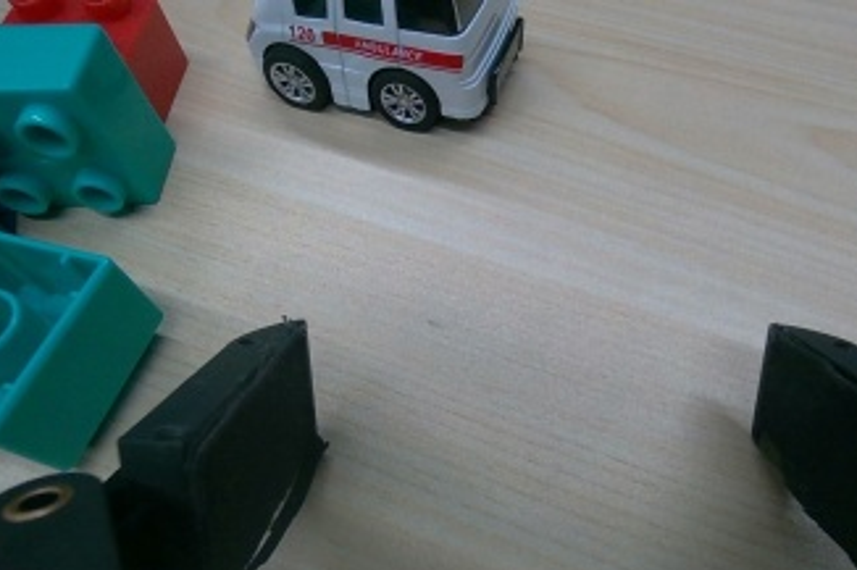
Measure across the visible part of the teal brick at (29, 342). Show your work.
Real span: about 3.2 cm
Endpoints: (3, 448), (54, 244)
Apparent span = sqrt((54 - 3)^2 + (448 - 244)^2) = 210 px
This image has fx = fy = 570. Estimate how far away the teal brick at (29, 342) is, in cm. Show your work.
Depth = focal length * real span / apparent span = 570 * 3.2 / 210 = 8.7 cm
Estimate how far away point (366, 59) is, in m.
0.13
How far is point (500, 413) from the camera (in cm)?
10.5
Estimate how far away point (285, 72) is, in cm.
13.6
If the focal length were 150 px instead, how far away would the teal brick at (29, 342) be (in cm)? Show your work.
Depth = focal length * real span / apparent span = 150 * 3.2 / 210 = 2.3 cm
